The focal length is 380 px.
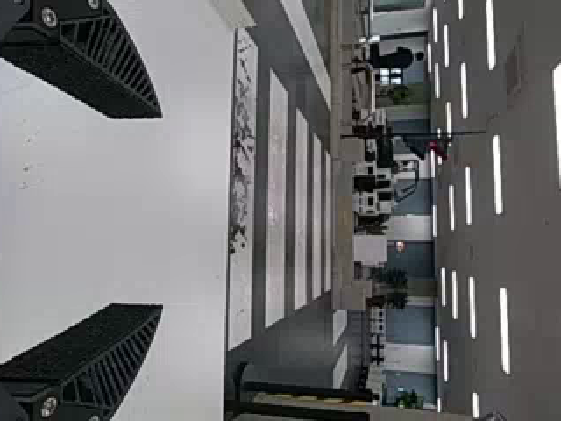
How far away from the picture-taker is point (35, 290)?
319mm

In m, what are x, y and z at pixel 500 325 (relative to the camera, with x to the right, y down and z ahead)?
(3.452, 1.804, 5.816)

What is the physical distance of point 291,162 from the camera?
4026 millimetres

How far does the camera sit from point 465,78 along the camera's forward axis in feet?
26.690

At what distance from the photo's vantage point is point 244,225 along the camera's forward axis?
8.984 feet

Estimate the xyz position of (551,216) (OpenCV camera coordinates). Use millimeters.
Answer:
(2883, 65, 3915)

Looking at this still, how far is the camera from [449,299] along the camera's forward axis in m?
10.704

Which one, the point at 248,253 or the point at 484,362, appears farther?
the point at 484,362

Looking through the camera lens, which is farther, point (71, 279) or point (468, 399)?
point (468, 399)

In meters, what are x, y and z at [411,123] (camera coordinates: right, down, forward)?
(4.940, -3.288, 14.179)

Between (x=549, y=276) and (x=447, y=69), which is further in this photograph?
(x=447, y=69)

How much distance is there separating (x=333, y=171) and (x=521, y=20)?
3.456 metres

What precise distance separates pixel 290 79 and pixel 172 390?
3883 mm

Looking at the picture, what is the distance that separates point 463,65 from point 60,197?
9.569 meters

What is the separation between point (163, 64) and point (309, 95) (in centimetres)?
465.1

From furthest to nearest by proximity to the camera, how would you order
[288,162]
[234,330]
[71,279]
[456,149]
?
[456,149], [288,162], [234,330], [71,279]

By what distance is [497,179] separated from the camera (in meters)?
5.809

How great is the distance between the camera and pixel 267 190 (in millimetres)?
3241

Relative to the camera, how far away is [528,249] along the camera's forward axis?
459.5cm

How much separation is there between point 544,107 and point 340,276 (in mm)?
3975

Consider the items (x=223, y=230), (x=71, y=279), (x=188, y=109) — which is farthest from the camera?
(x=223, y=230)

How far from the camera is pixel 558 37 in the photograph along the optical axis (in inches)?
145.82

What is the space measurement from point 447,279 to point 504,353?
5.516m
